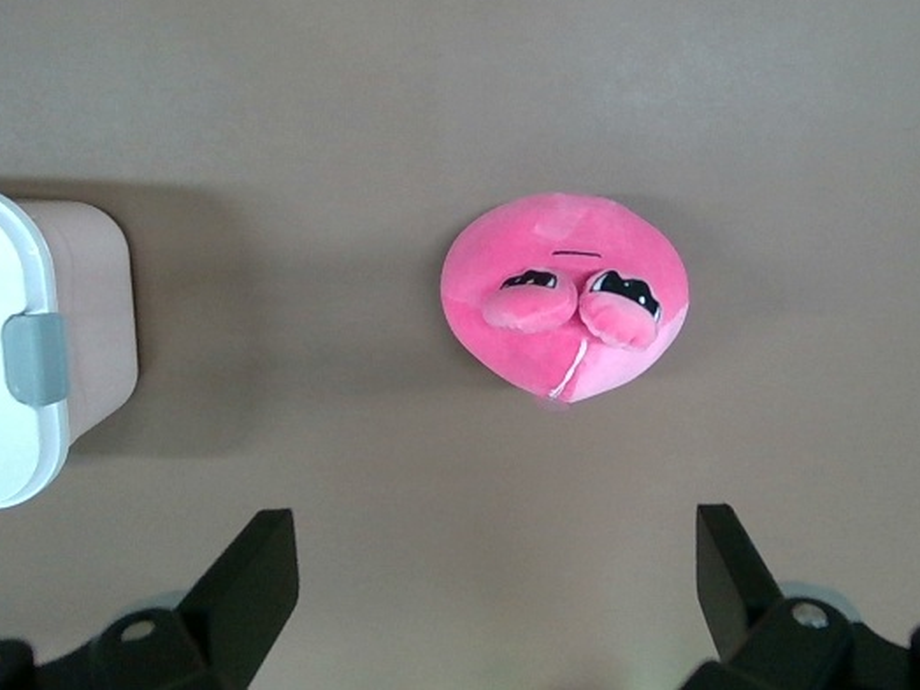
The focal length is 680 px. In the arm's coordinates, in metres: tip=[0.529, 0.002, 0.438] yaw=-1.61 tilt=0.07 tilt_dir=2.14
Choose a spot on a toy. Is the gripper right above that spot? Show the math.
Toy: at (564, 295)
Where the gripper would land: (545, 301)
Offset right in the image: about 0.012 m
Offset up in the image: about 0.002 m
Image right, in the arm's axes = (cos(yaw), sin(yaw)) = (cos(-1.61), sin(-1.61)) = (-0.039, -0.999)
Image up, in the arm's axes = (-sin(yaw), cos(yaw)) = (0.999, -0.039)
Move = offset right * image right + offset up * image up = 0.012 * (-0.039, -0.999) + 0.002 * (0.999, -0.039) = (0.002, -0.012) m
New position = tip + move = (0.529, 0.002) + (0.002, -0.012) = (0.531, -0.010) m
Length of the move = sqrt(0.002^2 + (-0.012)^2) = 0.012 m
Lined up (within 0.02 m)? 0.012 < 0.02, so yes
